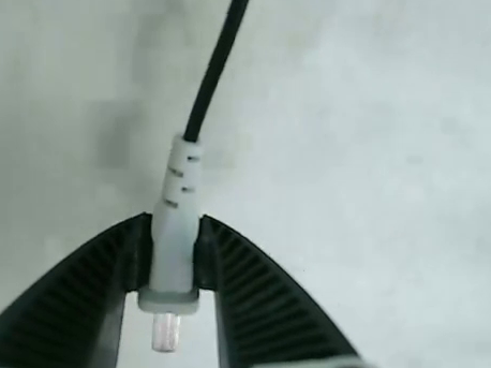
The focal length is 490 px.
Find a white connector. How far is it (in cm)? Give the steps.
Location: (169, 296)
Edges: (167, 351), (172, 147)
Size in the image = sqrt((172 - 167)^2 + (351 - 147)^2) = 204 px
Actual size ≈ 5.3 cm
Distance from the camera = focal length * actual size / size in the image = 490 * 5.3 / 204 = 12.7 cm
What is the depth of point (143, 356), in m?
0.167
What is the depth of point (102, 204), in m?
0.143
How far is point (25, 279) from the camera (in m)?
0.155
